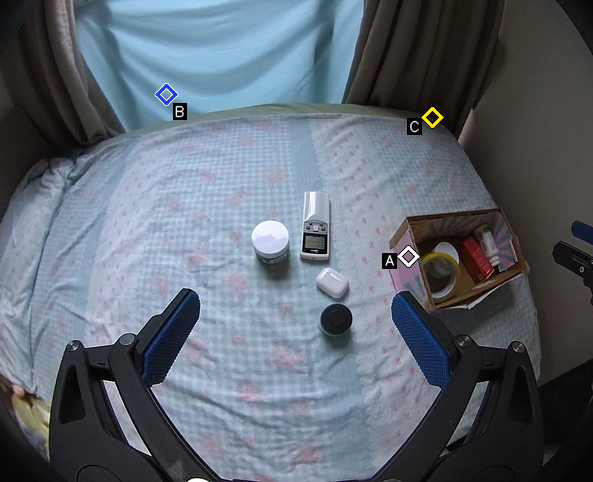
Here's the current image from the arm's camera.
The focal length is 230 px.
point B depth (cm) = 78.8
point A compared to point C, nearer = point A
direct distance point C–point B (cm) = 118.1
